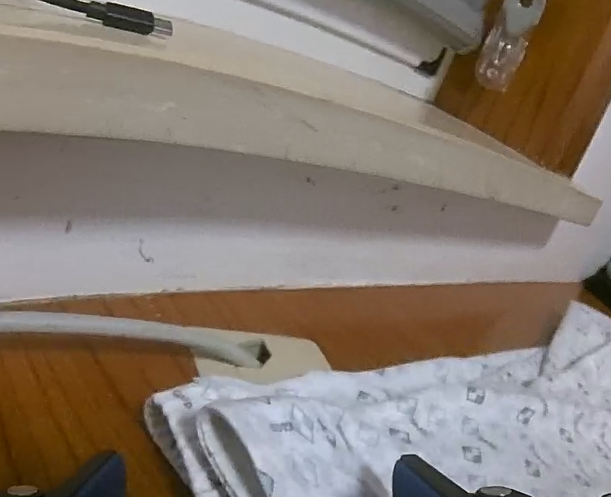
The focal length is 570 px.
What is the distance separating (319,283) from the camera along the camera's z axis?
0.358 meters

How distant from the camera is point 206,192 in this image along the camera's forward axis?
0.888 feet

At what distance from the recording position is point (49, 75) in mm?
157

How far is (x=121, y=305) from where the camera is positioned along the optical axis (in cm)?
25.1

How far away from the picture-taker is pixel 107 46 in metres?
0.170

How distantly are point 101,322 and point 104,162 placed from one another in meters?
0.067

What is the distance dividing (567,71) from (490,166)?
15.0 cm

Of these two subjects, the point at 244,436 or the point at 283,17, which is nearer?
the point at 244,436

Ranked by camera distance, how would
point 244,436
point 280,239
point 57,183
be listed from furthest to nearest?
point 280,239, point 57,183, point 244,436

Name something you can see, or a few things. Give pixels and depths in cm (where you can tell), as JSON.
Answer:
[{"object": "cream windowsill", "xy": [94, 88], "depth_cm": 16.8}, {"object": "beige socket block", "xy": [286, 354], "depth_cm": 26.8}, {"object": "white patterned garment", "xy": [513, 439]}]

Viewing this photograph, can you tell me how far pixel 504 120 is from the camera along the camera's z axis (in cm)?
43.7

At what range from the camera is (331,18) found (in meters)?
0.370

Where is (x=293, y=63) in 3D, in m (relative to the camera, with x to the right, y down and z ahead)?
(-0.005, -0.103, 0.307)

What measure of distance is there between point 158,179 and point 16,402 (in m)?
0.117

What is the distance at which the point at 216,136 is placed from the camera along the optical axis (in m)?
0.205

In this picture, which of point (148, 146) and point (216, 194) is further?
point (216, 194)

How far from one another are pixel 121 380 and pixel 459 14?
0.362m

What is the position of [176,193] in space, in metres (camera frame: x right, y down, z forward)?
(-0.059, -0.026, 0.260)
